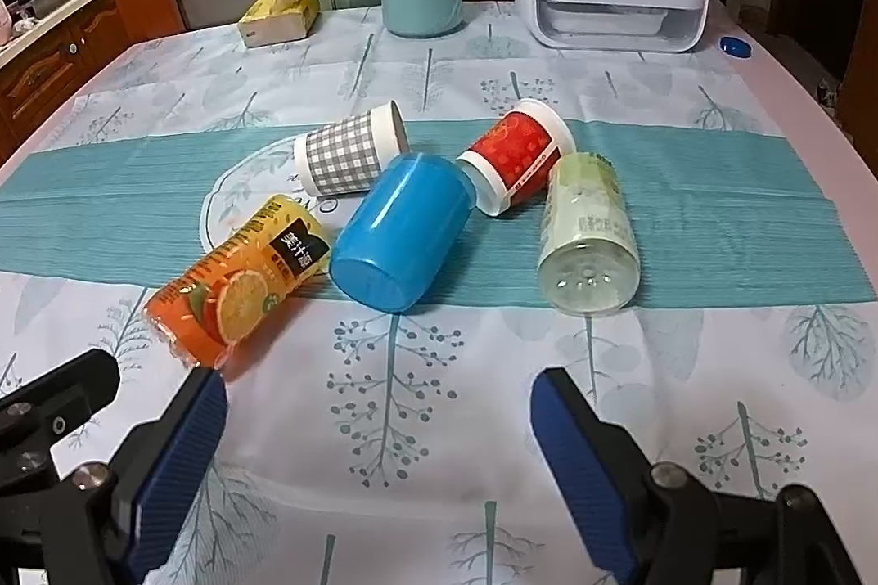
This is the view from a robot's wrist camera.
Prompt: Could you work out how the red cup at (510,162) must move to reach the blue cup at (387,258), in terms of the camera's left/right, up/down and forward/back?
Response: left 8.9 cm, down 6.7 cm, back 5.0 cm

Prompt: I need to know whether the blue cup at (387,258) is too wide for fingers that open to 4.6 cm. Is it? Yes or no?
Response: yes

